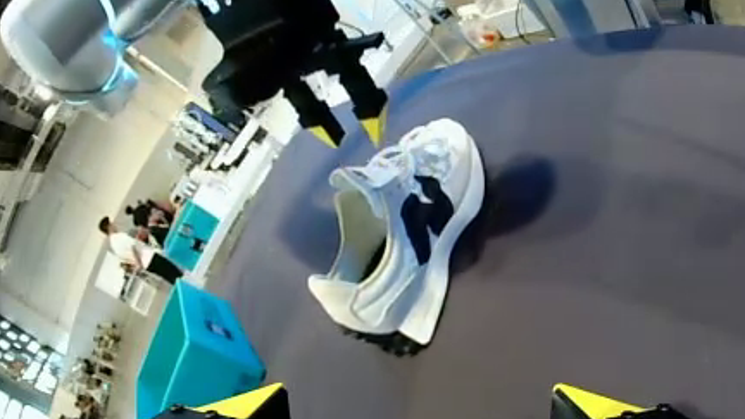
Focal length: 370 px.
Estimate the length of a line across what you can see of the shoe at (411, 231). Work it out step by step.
Real size ≈ 13.1 cm
Opposite edges: (335, 203), (453, 247)
Size in the image = sqrt((453 - 335)^2 + (247 - 203)^2) = 126 px
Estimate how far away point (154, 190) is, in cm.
490.7
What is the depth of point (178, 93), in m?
4.82
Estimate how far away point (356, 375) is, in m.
0.40
